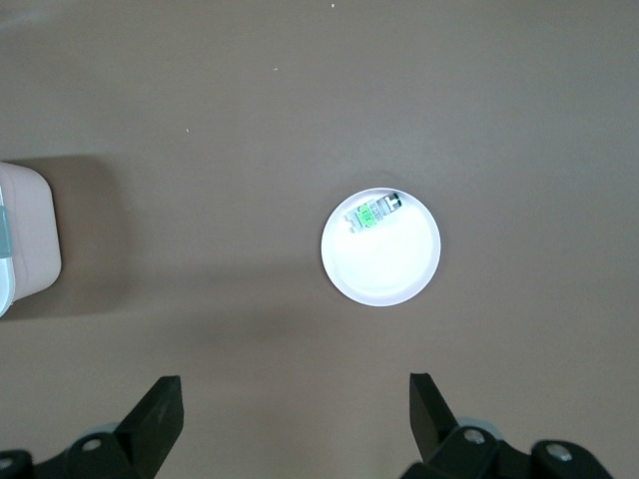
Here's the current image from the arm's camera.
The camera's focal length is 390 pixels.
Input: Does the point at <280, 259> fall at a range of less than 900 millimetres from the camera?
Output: Yes.
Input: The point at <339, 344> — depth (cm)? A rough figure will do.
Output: 63 centimetres.
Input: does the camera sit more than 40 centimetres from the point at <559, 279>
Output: Yes.
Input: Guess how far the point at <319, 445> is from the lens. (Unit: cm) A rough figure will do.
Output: 65 centimetres.
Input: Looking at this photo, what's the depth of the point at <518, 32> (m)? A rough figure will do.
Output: 0.58 metres.
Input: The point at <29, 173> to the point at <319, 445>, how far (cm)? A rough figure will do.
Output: 63 centimetres.
